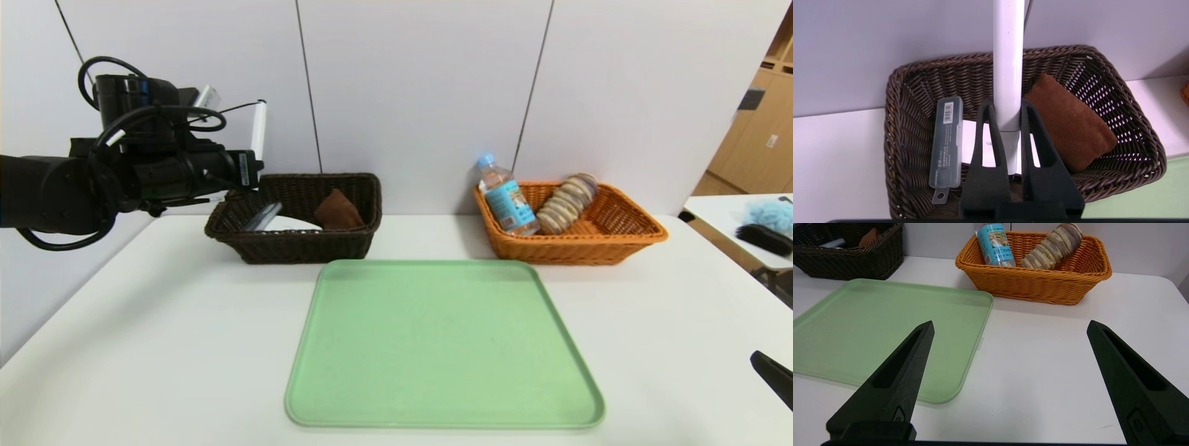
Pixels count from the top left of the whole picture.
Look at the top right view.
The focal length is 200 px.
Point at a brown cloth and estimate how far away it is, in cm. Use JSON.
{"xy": [1068, 123], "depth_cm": 25.6}
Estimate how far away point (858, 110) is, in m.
0.324
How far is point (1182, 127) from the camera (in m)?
0.361
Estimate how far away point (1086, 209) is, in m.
0.272
